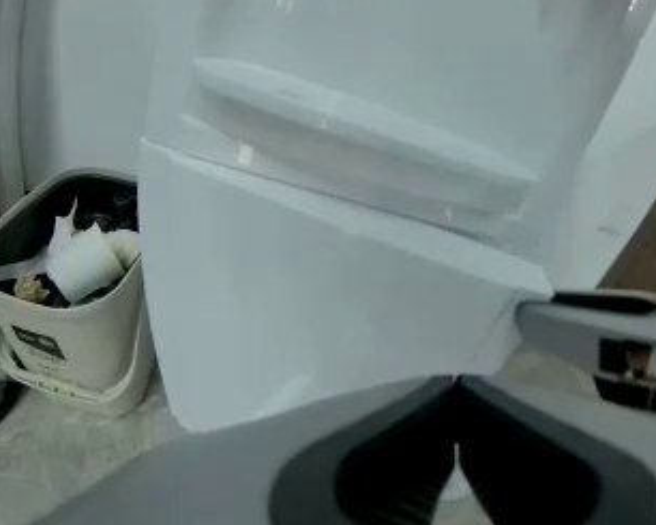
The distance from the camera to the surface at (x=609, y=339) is 12 centimeters.
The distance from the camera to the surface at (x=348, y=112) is 18 centimeters.
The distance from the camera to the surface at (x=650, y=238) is 49 centimeters.
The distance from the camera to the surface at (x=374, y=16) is 17 centimeters.
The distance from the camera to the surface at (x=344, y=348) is 22 centimeters.
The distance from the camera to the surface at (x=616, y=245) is 56 centimeters.
